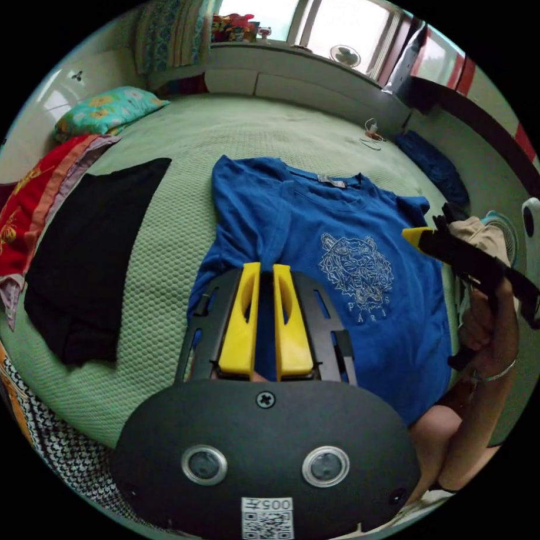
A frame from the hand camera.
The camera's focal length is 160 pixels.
Input: Estimate how far from the lens the spot at (210, 212) is. I need it in cm. Format: JSON
Output: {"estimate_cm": 24.1}
Input: Along the viewing direction, how far away is the spot at (267, 219)? I need it in cm. Format: JSON
Output: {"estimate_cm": 25.3}
Input: The spot at (274, 147) vs the spot at (213, 220), which is nearer the lens? Format: JSON
Output: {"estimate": "spot at (213, 220)"}
Input: depth of the spot at (336, 196)
I need it in cm. Format: JSON
Output: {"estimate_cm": 31.9}
